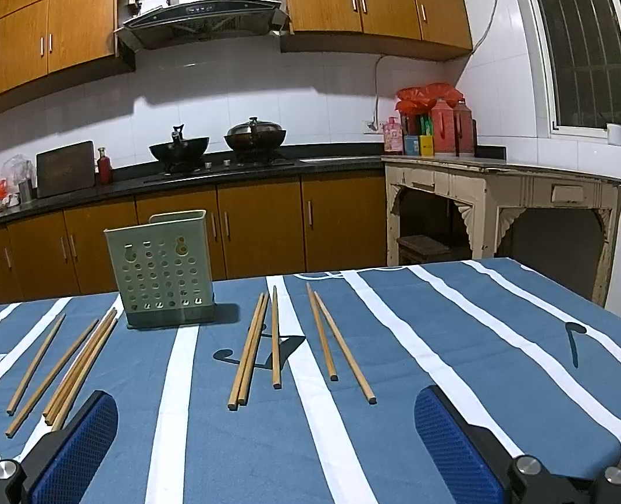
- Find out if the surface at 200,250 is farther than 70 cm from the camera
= no
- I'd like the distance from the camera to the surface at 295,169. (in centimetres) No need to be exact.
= 158
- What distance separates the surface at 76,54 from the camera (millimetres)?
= 1371
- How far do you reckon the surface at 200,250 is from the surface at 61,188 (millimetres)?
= 1959
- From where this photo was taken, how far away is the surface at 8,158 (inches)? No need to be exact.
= 67
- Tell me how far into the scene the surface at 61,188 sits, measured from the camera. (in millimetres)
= 1784
